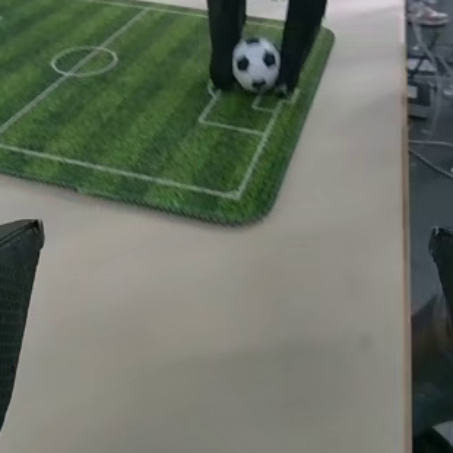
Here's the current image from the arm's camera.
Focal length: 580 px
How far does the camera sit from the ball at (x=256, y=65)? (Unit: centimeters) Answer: about 25.6 cm
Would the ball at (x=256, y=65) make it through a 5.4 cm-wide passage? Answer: yep
